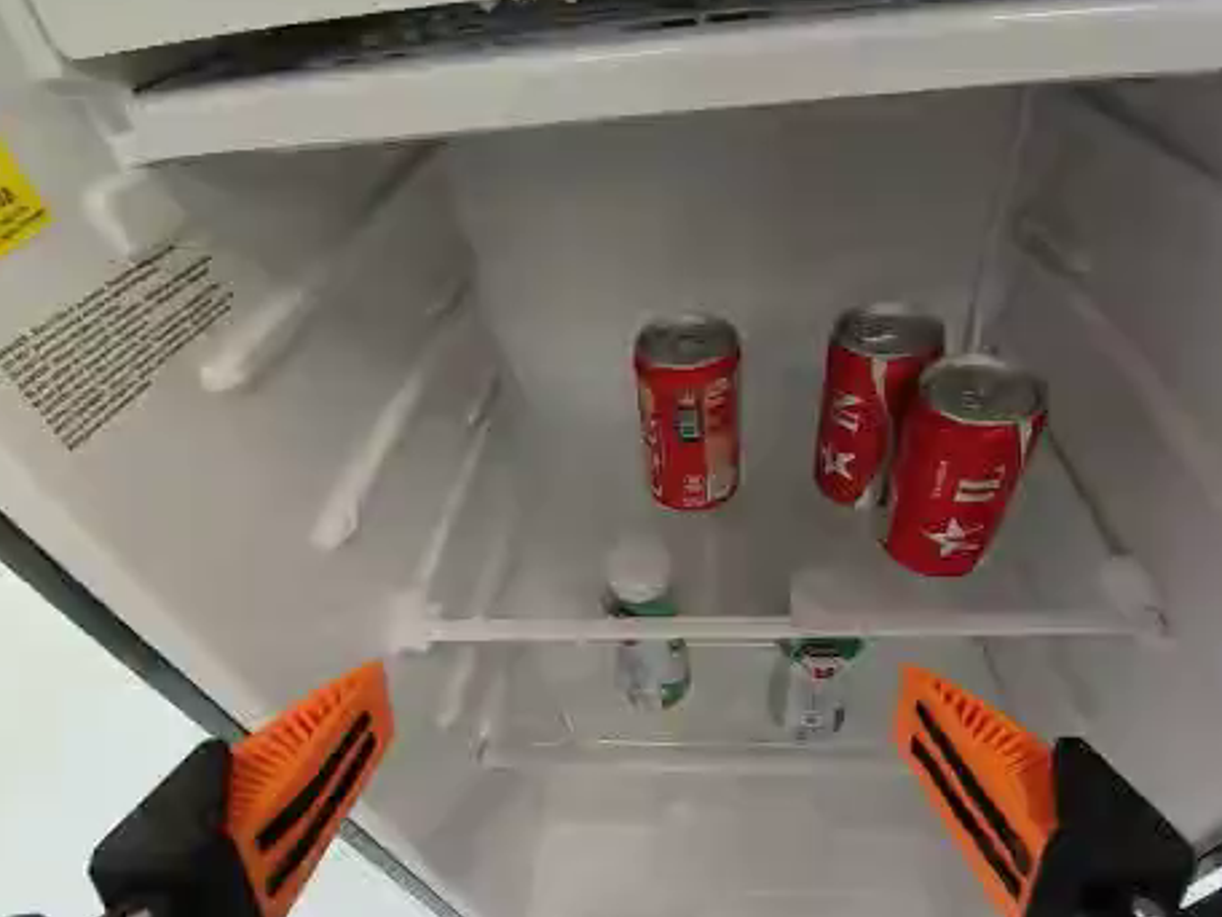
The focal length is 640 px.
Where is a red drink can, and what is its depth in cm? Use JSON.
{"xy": [883, 344], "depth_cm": 32.0}
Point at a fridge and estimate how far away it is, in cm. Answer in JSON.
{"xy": [229, 223], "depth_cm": 23.6}
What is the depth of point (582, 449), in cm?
56.9
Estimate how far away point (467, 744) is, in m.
0.45
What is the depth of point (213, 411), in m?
0.23
